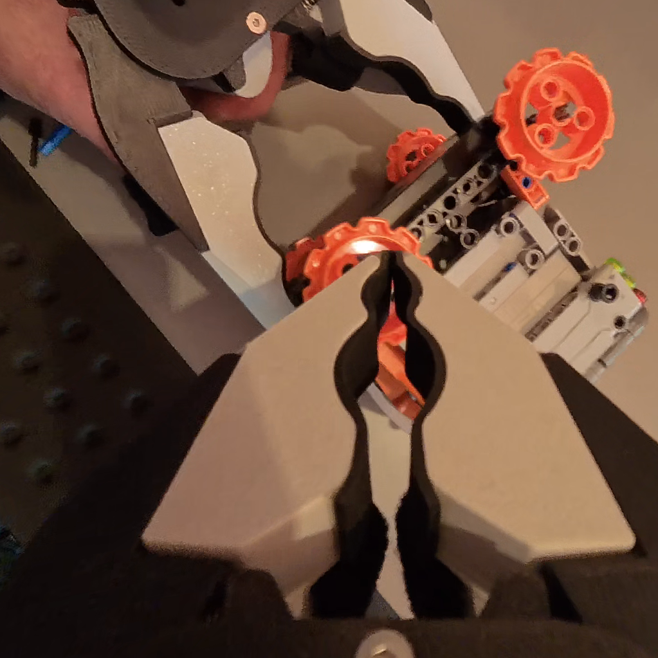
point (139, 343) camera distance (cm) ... 25.6
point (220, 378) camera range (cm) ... 9.3
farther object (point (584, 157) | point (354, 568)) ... point (354, 568)
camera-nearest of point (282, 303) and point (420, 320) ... point (420, 320)
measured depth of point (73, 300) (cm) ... 25.3
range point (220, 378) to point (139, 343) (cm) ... 17.7
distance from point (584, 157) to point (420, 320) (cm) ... 9.6
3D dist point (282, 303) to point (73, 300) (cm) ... 11.5
